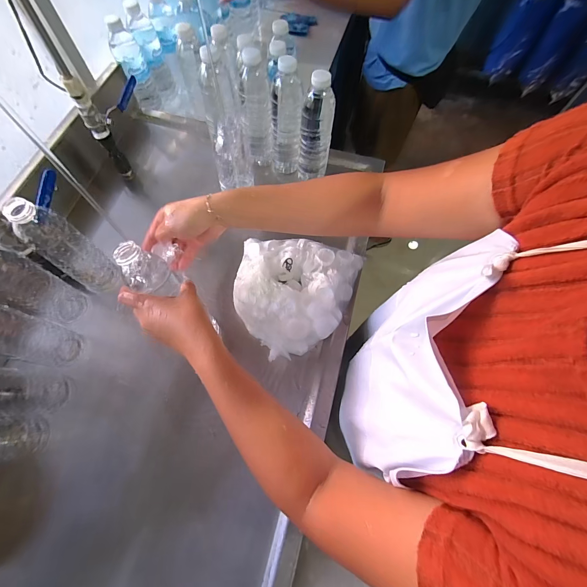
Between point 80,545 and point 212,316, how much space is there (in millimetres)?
352

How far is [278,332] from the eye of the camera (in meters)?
0.455

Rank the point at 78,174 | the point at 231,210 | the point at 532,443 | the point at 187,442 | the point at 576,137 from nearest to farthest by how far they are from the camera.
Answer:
1. the point at 532,443
2. the point at 576,137
3. the point at 231,210
4. the point at 187,442
5. the point at 78,174

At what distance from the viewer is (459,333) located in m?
0.258

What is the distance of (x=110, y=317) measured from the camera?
554mm

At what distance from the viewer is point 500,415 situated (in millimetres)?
196

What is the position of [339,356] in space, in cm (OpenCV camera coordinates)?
(7.9, 10.9, 52.2)

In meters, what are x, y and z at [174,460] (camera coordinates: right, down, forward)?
(-0.187, 0.263, 0.475)

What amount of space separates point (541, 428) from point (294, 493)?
220 mm

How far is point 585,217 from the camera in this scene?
0.200 metres

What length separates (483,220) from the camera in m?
0.296

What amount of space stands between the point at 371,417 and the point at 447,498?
128 mm

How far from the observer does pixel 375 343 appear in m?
0.350

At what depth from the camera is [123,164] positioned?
63.1 cm

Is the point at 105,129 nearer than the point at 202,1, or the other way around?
the point at 105,129

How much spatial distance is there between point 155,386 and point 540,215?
22.29 inches

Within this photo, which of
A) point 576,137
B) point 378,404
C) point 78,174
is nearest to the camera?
point 576,137

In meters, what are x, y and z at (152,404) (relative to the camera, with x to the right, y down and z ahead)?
(-0.241, 0.191, 0.515)

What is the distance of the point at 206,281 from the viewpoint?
21.91 inches

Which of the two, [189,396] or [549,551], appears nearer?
[549,551]

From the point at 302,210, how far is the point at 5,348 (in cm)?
43.1

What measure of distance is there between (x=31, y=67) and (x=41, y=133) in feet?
0.359
